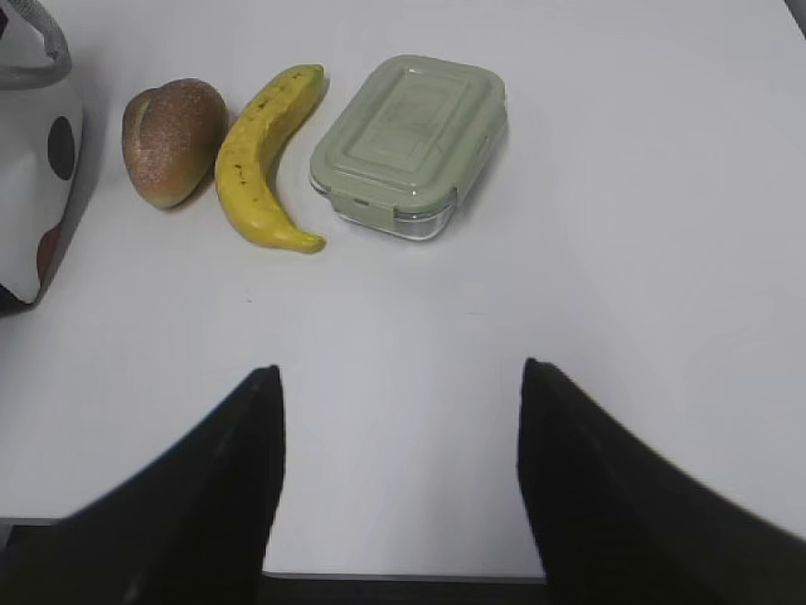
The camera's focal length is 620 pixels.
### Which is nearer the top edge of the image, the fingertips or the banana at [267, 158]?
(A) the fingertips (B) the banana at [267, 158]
B

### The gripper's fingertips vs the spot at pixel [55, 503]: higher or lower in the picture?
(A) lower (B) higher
B

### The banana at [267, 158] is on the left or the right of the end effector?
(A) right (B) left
B

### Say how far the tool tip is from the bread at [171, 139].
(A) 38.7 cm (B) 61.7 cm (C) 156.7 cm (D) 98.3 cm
A

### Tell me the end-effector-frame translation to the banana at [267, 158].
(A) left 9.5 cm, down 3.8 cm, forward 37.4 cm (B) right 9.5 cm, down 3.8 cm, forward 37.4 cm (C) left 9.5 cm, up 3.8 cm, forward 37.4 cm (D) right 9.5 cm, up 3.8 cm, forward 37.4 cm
A

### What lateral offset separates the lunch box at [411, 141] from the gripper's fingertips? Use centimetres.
right 1.3 cm

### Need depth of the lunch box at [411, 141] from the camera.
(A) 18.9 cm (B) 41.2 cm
B

